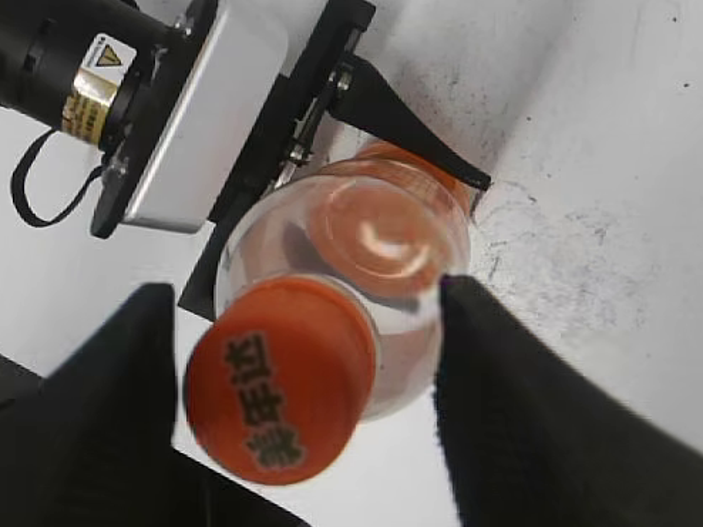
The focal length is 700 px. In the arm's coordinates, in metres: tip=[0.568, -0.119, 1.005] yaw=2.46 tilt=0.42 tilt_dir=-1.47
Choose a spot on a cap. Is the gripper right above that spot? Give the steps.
Cap: at (279, 375)
Spot straight below the gripper: (307, 337)
Gap right in the image ≈ 0.003 m
Gap up in the image ≈ 0.003 m
Image right, in the arm's axes = (cos(yaw), sin(yaw)) = (cos(2.46), sin(2.46)) = (-0.777, 0.630)
Image up, in the arm's axes = (-sin(yaw), cos(yaw)) = (-0.630, -0.777)
Move = gap right * image right + gap up * image up = 0.003 * (-0.777, 0.630) + 0.003 * (-0.630, -0.777) = (-0.004, 0.000) m
New position = tip + move = (0.568, -0.119) + (-0.004, 0.000) = (0.564, -0.119) m
Distance to move = sqrt((-0.004)^2 + 0.000^2) = 0.004 m
Lined up (within 0.02 m)? 0.004 < 0.02, so yes
